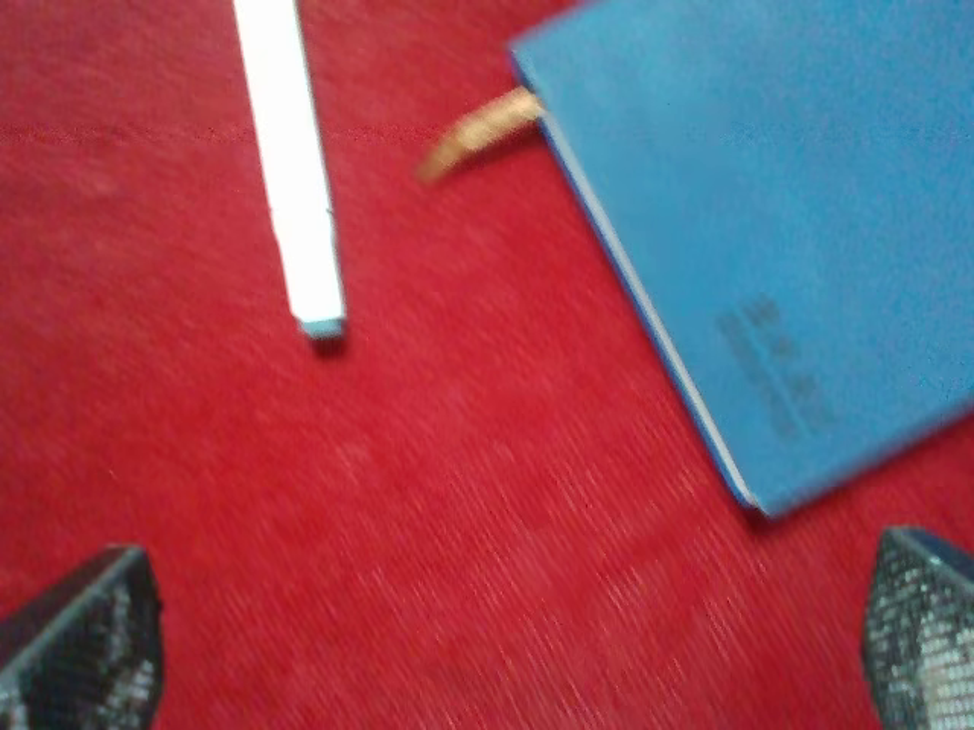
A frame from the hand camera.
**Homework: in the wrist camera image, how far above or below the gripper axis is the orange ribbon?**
35 millimetres up.

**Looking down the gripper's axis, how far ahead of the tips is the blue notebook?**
~167 millimetres.

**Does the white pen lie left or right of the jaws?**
Left.

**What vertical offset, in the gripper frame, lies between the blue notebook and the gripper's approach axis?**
18 millimetres up.

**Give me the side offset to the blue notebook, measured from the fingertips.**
76 millimetres right.

